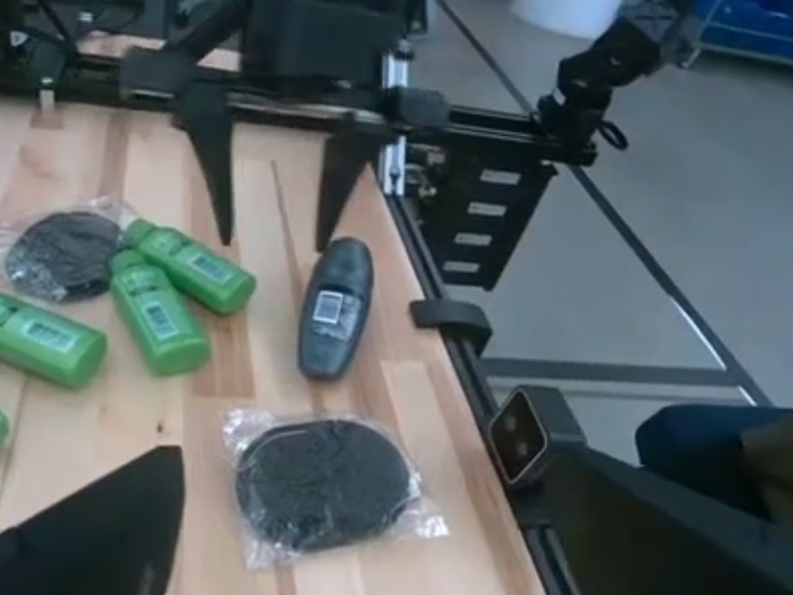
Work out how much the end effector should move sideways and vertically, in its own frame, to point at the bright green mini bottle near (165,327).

Move 0.101 m to the left and 0.065 m down.

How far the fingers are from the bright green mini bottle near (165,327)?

The gap is 0.303 m.

